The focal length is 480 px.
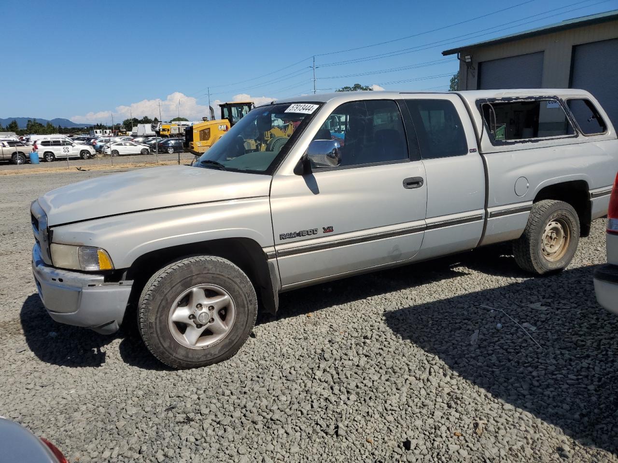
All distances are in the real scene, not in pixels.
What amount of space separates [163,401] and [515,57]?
18.2 meters

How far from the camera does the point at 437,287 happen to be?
484 cm

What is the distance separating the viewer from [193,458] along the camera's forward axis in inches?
98.6

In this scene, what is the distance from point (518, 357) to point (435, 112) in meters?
2.26

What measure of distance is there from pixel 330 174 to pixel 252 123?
116cm

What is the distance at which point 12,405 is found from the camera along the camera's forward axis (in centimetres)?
302

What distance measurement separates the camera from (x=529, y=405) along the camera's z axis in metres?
2.85

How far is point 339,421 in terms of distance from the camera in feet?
9.06

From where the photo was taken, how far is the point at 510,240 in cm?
495

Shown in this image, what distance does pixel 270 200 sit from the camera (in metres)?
3.49

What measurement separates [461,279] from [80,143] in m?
43.0

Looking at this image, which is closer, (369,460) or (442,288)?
(369,460)

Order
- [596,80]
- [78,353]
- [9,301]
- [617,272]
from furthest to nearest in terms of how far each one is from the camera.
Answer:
[596,80], [9,301], [78,353], [617,272]

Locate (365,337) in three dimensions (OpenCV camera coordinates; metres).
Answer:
(0.45, 0.84, 3.79)

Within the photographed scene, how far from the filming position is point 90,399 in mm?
3080

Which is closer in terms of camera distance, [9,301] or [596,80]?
[9,301]

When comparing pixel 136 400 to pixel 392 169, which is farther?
pixel 392 169

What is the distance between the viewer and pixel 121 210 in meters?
3.16

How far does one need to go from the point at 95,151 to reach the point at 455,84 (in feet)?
163

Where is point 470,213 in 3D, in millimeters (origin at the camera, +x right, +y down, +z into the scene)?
(1489, -162, 4391)

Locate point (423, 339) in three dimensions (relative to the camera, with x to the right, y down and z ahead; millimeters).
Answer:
(890, 841, 3711)

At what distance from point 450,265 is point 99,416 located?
4.01m

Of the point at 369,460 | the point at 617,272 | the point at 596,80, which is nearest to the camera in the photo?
the point at 369,460
